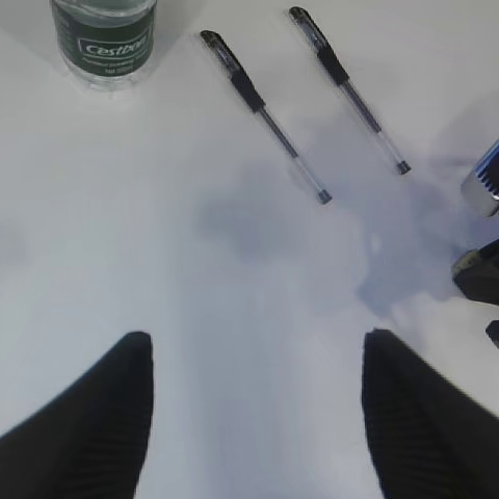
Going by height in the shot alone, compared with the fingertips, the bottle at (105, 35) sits higher.
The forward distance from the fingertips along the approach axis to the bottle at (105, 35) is 198 mm.
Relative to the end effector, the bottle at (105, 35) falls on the left.
